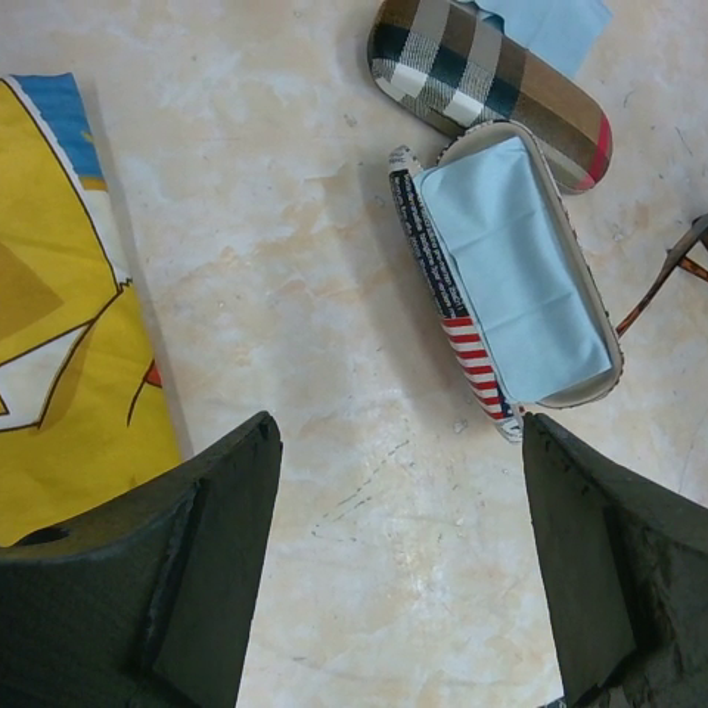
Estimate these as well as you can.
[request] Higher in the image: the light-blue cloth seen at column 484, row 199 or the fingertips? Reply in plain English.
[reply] In the image, the light-blue cloth seen at column 484, row 199 appears higher than the fingertips.
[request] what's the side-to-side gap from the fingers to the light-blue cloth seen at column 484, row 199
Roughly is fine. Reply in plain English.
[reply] That's 44 millimeters right.
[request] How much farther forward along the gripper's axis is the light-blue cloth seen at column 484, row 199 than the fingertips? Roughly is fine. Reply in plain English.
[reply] Estimated 184 millimeters.
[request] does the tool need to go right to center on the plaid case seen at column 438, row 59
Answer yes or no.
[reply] Yes
